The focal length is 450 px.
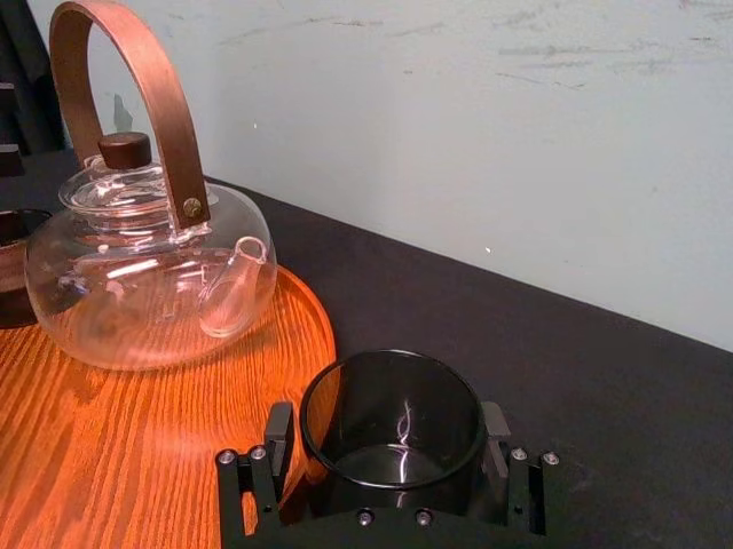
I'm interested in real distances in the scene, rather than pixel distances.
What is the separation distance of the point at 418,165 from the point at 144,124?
49.7 centimetres

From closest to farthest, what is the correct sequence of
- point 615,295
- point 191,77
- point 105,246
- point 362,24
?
point 105,246 → point 615,295 → point 362,24 → point 191,77

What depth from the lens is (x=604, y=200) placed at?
30.1 centimetres

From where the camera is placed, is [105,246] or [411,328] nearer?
[105,246]

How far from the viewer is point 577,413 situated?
9.35 inches

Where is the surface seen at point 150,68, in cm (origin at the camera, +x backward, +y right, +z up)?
(-20.3, -9.9, 9.7)

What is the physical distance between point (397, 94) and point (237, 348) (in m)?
0.24

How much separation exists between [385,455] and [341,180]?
0.31 metres

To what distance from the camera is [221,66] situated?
1.654ft

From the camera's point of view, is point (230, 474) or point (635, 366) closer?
point (230, 474)

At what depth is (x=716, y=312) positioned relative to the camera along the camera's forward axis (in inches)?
11.13

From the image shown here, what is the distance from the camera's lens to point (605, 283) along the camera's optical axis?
1.053ft

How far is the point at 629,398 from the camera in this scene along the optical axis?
0.808ft

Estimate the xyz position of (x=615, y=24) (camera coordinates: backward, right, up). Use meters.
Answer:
(-0.260, 0.144, 0.150)

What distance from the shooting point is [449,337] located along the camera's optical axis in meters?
0.29

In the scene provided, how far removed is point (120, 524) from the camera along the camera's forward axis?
184 millimetres

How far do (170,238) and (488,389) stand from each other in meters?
0.19

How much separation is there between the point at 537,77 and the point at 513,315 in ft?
0.53

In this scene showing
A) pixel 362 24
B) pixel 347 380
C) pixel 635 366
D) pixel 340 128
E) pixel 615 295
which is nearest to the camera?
pixel 347 380

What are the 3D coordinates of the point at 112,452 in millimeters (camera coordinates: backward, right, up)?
(-215, -123, -82)

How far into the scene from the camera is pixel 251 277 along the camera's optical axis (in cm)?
23.5

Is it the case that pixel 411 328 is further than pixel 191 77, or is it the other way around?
pixel 191 77

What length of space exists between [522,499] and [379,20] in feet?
1.16
